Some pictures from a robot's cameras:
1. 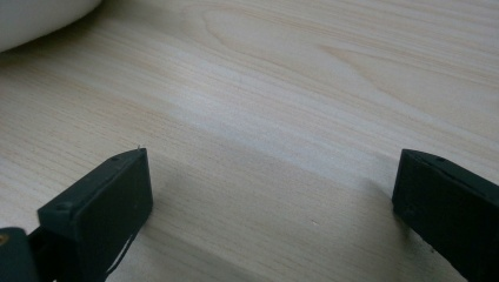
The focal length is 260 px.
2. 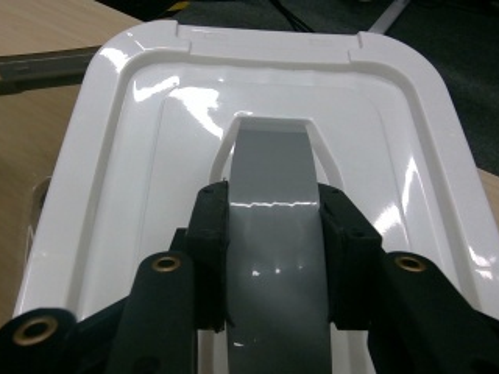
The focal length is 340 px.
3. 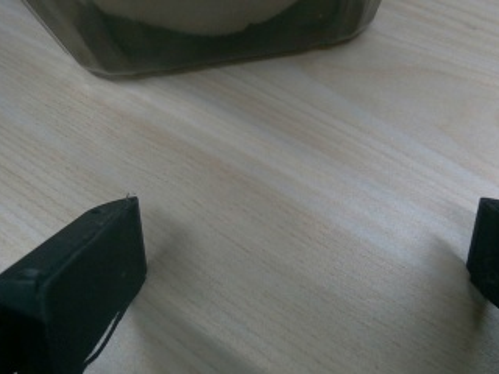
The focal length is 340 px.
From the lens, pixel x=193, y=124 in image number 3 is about 12.2 centimeters away.
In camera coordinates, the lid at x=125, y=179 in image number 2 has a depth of 12.7 centimeters.
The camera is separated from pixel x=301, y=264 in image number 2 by 8.1 centimeters.
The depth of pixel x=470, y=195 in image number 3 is 10.2 centimeters.
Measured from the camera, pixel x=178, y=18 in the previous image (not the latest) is 152.9 centimeters away.
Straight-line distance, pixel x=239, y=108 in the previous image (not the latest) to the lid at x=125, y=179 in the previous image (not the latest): 6.0 centimeters.
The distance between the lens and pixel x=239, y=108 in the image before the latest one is 15.3 centimeters.
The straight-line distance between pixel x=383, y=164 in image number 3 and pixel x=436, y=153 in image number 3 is 1.9 centimeters.
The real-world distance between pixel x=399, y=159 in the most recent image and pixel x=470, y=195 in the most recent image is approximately 2.4 centimeters.
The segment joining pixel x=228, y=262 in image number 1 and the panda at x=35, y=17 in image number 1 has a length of 13.9 centimeters.
